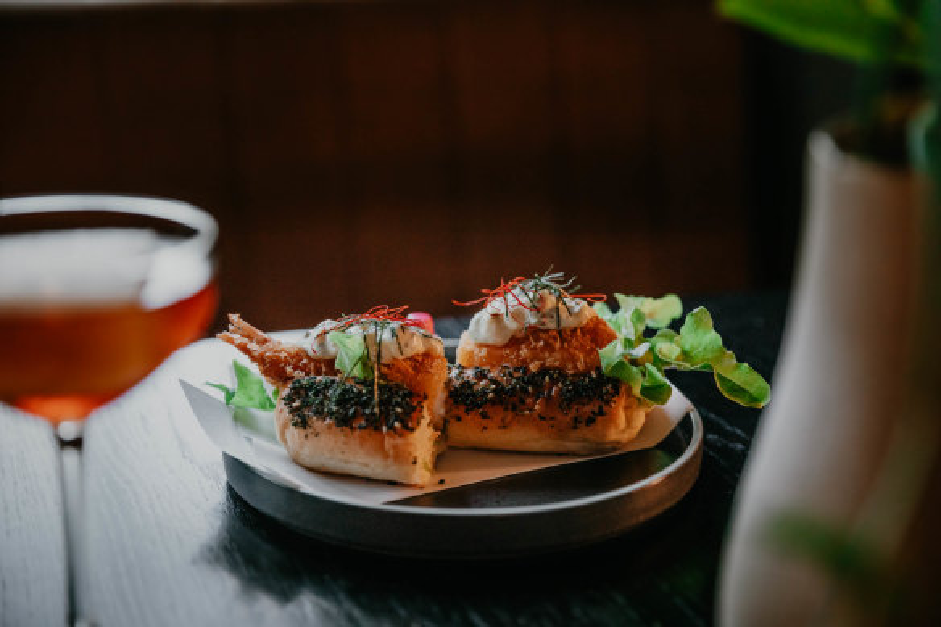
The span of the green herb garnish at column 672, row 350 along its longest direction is 9.0 centimeters.
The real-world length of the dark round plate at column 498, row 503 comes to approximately 17.4 centimeters.
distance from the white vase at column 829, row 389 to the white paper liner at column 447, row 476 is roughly 25.2 centimeters
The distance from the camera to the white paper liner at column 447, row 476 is 70.2 centimeters.
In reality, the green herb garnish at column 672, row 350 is 4.9 centimeters wide.
